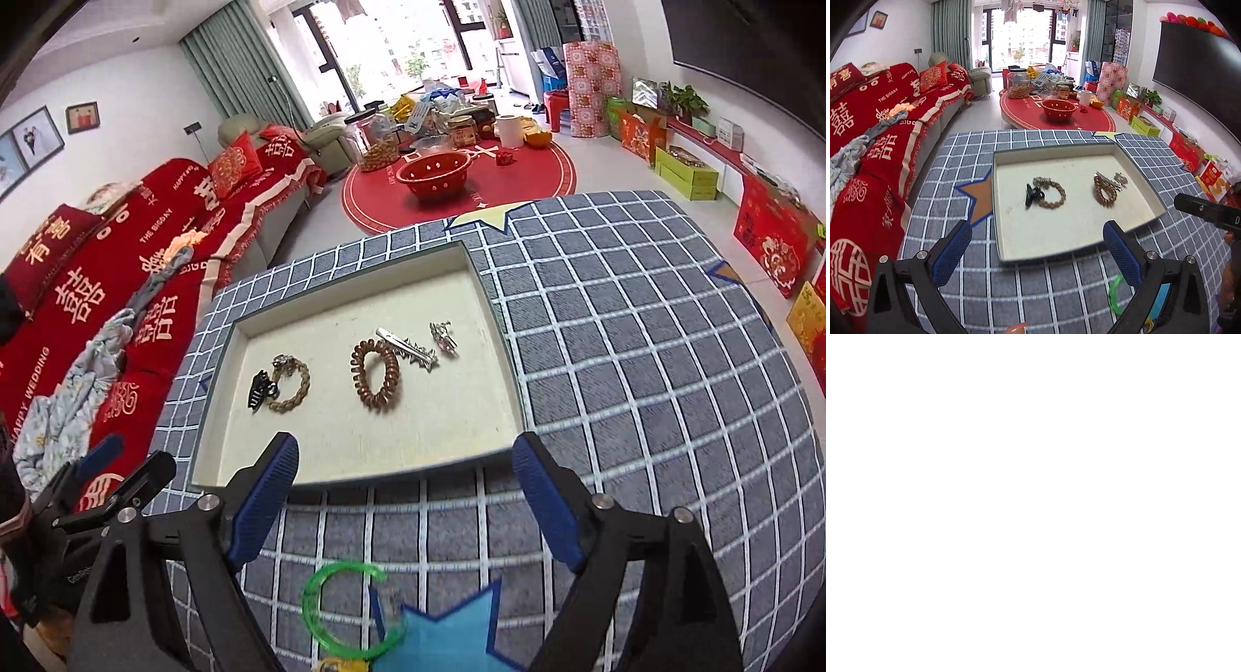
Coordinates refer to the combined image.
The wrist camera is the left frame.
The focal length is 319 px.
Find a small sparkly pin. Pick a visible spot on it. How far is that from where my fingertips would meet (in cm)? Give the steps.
Where the fingertips would meet: at (407, 441), depth ≈ 12.9 cm
Small sparkly pin: at (445, 337), depth ≈ 27.0 cm
Forward = object depth - fingertip depth = 27.0 - 12.9 = 14.1 cm
Right of the fingertips ≈ 3.3 cm
Down from the fingertips ≈ -5.1 cm
Distance = √(forward² + right² + down²) = √(14.1² + 3.3² + (-5.1)²) = 15.4 cm
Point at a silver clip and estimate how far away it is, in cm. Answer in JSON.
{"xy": [408, 349], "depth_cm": 27.3}
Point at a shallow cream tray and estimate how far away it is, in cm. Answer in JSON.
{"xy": [361, 445], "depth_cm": 23.9}
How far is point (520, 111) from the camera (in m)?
2.369
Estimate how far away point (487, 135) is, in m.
0.859
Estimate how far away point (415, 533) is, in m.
0.189
